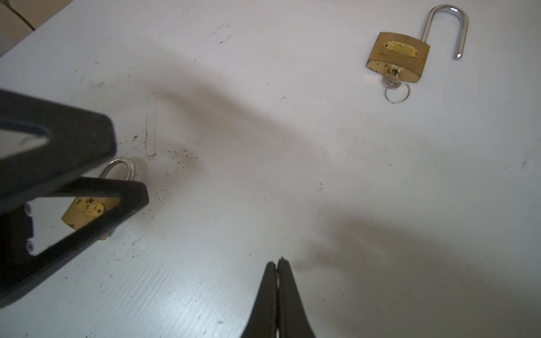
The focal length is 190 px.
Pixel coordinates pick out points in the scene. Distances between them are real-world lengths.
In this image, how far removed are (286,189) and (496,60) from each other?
10.78 inches

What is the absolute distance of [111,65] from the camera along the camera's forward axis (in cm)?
26.7

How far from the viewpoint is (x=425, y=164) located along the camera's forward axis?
0.586ft

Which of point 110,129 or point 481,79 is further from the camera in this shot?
point 481,79

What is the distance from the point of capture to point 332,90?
0.715 feet

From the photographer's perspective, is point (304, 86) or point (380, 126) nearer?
point (380, 126)

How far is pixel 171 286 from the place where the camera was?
162 mm

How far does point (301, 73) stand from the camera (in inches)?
9.07

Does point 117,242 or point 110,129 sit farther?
point 117,242

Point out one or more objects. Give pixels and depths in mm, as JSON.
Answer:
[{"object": "key", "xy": [390, 79], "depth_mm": 207}]

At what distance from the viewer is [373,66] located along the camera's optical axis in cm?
21.8

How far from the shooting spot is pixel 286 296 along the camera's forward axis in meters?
0.069

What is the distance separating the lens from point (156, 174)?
0.660 feet

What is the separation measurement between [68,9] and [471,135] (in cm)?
60.8

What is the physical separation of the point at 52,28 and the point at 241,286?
0.479m

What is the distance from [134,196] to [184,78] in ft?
0.569

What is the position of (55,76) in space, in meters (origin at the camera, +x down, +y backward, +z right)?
(-0.116, -0.269, -0.316)

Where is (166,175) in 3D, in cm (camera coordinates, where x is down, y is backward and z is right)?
(1.2, -19.9, -11.7)
